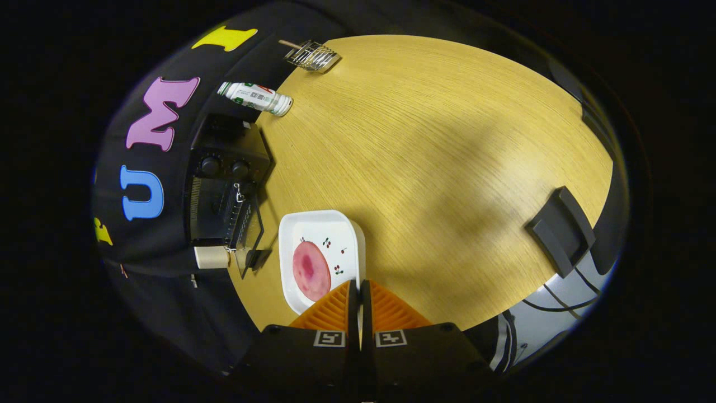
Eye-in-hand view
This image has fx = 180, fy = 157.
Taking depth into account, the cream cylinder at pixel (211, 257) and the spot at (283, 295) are 48.6 cm apart.
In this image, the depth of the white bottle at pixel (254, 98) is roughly 27.9 cm.
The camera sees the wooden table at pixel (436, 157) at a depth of 18.5 cm.
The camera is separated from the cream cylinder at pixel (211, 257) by 55.0 cm.
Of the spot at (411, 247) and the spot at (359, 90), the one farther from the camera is the spot at (359, 90).
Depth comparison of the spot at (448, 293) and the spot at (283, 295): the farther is the spot at (283, 295).
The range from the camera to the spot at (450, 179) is 17.8 cm.
